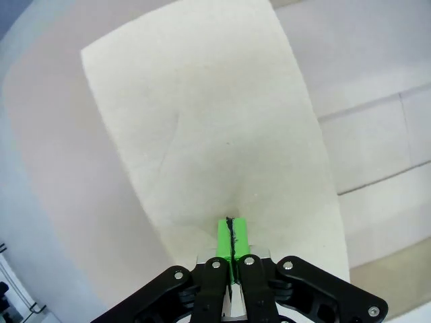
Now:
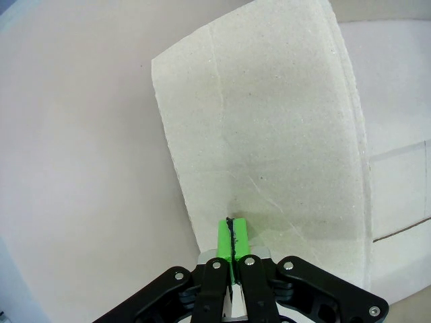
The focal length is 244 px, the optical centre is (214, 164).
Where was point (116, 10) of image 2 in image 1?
[125, 18]
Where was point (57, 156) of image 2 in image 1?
[92, 138]
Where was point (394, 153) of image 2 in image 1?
[368, 106]
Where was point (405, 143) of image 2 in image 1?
[378, 96]
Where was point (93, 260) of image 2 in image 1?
[127, 221]
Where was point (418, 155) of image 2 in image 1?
[394, 106]
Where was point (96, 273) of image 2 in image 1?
[131, 233]
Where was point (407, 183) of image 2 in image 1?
[385, 132]
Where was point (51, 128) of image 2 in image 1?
[85, 117]
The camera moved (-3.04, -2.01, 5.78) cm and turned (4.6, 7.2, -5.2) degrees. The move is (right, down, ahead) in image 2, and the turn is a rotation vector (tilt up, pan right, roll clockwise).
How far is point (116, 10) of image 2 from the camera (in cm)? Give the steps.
In image 1: (125, 18)
Lens distortion: too large to triangulate
Depth by eye ≈ 19.2 cm
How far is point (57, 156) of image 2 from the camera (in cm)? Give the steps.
In image 1: (92, 138)
Lens distortion: too large to triangulate
Depth by eye ≈ 23.3 cm
